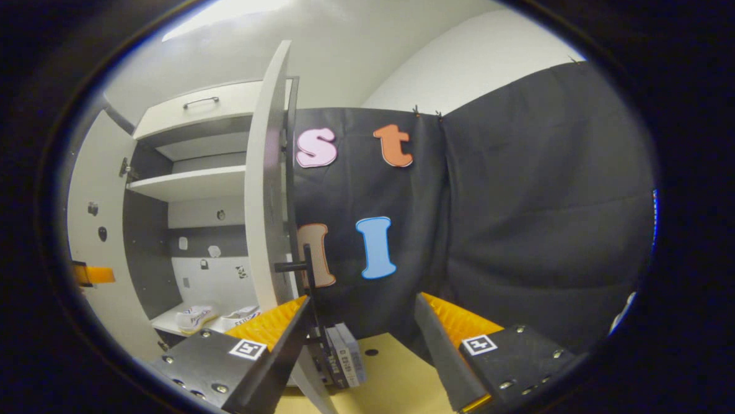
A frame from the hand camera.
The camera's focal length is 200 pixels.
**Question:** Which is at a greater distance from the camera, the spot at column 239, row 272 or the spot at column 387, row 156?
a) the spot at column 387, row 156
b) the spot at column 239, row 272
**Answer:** a

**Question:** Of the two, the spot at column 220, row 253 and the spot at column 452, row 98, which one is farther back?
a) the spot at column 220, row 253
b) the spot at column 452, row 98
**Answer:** b

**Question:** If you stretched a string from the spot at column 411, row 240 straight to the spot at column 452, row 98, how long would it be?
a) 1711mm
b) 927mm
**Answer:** b

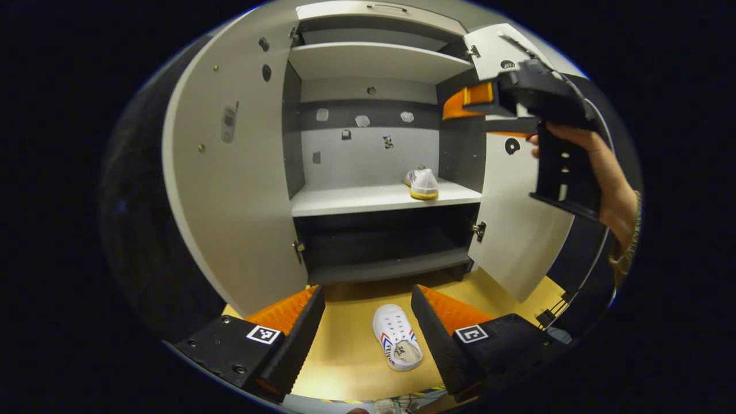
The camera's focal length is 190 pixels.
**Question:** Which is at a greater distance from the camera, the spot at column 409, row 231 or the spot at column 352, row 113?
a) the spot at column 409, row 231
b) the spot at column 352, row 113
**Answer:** a

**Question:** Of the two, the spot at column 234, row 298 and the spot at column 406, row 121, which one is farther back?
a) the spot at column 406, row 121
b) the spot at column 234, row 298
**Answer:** a

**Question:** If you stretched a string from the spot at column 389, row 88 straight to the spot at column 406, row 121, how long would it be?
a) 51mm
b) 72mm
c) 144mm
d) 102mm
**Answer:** c

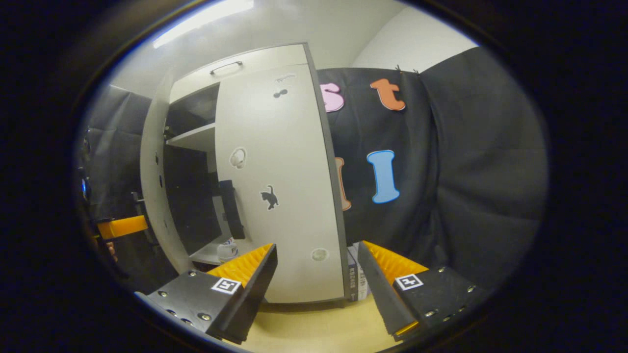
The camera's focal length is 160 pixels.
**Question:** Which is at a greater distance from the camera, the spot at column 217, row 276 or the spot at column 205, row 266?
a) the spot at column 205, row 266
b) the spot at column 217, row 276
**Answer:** a

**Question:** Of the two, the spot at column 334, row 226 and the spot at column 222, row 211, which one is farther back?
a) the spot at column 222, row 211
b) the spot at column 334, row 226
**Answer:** a

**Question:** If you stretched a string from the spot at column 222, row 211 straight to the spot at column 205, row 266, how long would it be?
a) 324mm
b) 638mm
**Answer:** a

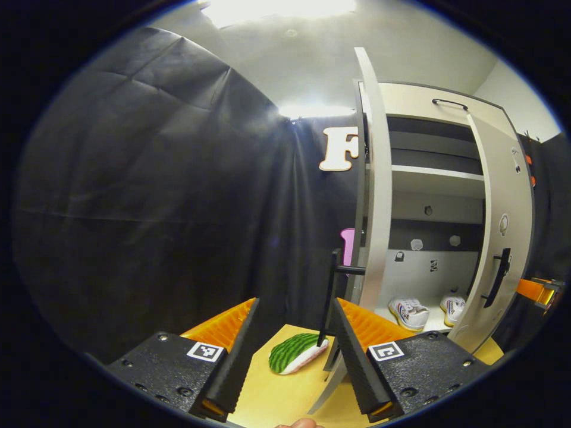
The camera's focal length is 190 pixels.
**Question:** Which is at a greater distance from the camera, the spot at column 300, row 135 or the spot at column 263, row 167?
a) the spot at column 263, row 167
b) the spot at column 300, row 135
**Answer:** b

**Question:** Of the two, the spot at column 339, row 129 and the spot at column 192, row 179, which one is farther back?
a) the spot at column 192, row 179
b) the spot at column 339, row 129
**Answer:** b

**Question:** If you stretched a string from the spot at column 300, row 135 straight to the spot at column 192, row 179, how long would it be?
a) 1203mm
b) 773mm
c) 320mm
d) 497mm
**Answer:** b

